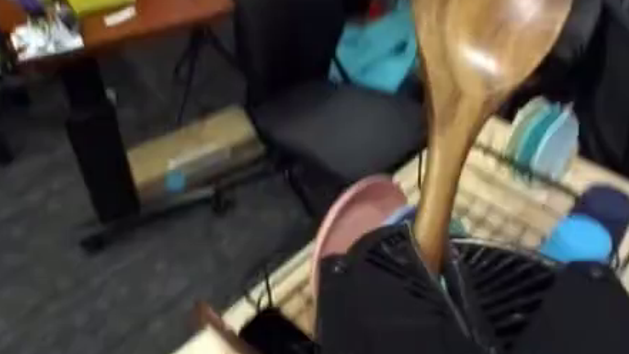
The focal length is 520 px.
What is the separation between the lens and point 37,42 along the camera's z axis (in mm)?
1308

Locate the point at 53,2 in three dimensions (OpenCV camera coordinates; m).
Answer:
(-0.714, -0.477, 1.427)

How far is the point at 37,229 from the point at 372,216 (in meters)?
1.635

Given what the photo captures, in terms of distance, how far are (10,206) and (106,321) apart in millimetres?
696

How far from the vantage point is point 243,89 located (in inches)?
101.85

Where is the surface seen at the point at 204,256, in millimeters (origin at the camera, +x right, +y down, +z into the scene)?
(-381, 275, 1788)

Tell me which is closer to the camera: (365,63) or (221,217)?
(221,217)

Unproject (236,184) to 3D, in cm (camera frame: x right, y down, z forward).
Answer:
(-30.7, 3.1, 202.8)

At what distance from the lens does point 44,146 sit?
7.194ft

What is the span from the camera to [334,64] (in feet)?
7.022

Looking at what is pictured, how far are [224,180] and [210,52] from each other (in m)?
1.111

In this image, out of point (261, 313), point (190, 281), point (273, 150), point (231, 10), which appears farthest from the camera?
point (273, 150)

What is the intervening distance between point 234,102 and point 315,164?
1.061 m

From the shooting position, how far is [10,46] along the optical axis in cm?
129.6

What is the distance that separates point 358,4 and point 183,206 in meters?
1.456

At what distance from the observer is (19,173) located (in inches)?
81.37

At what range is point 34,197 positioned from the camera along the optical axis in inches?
77.33

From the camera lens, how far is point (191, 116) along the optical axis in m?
2.419

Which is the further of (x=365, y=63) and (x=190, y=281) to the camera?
(x=365, y=63)

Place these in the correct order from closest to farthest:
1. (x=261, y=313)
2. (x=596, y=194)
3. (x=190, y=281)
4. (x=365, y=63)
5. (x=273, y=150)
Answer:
(x=261, y=313) → (x=596, y=194) → (x=190, y=281) → (x=273, y=150) → (x=365, y=63)

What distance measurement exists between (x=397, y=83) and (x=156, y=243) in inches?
44.88

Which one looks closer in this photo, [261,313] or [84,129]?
[261,313]

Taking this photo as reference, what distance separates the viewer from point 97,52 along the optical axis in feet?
4.393
